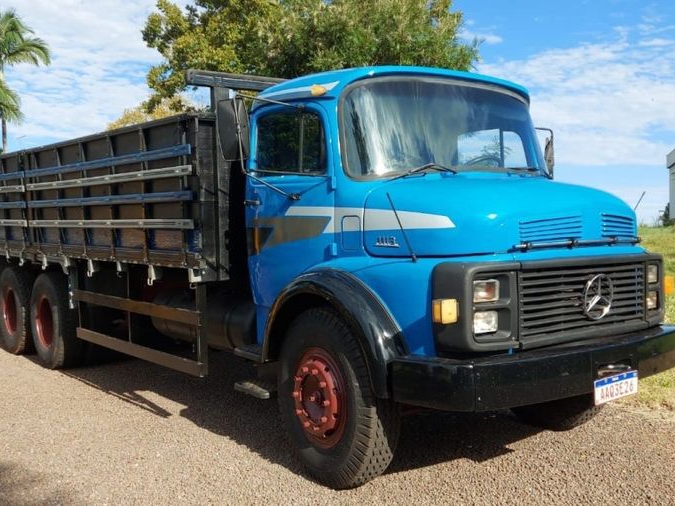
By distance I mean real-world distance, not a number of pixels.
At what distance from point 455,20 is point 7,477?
1571 cm

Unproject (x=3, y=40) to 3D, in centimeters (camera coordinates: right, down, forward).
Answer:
(-1533, -976, 3262)

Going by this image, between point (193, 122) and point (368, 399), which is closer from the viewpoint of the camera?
point (368, 399)

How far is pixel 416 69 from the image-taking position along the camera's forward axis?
4685 millimetres

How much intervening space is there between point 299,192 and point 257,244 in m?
0.62

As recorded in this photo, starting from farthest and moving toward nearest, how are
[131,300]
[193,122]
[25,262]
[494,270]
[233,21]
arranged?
[233,21], [25,262], [131,300], [193,122], [494,270]

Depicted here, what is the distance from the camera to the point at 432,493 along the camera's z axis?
4.15 metres

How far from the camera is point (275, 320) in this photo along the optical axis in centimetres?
466

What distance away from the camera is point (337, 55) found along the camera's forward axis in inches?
494

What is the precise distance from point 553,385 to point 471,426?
1734 millimetres

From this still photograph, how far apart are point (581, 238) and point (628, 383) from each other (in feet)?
2.84

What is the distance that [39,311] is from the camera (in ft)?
26.5

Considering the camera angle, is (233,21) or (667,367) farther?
(233,21)

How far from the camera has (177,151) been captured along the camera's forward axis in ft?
17.5

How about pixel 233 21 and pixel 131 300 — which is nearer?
pixel 131 300

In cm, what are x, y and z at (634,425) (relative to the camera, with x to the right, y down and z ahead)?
(216, 125, 530)

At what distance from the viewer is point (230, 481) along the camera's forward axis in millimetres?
4377

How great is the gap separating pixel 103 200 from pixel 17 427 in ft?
6.73

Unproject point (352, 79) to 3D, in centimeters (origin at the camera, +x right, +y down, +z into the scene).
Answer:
(9, -109, 453)

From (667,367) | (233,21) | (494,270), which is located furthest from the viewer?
(233,21)

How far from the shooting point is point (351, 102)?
4509mm

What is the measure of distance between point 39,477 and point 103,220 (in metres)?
2.64

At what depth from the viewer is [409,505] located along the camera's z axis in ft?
13.1
